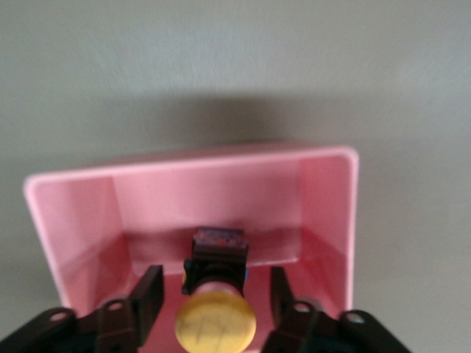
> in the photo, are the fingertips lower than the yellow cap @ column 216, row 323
No.
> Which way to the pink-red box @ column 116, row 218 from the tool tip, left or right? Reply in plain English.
Relative to the end effector, the pink-red box @ column 116, row 218 falls on the left.
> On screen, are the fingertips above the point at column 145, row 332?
Yes.
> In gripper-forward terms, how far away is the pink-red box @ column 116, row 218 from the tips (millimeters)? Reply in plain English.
In the pointing direction, the distance still to close between the jaws and the pink-red box @ column 116, row 218 is 32mm.
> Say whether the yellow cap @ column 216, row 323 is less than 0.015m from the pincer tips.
No
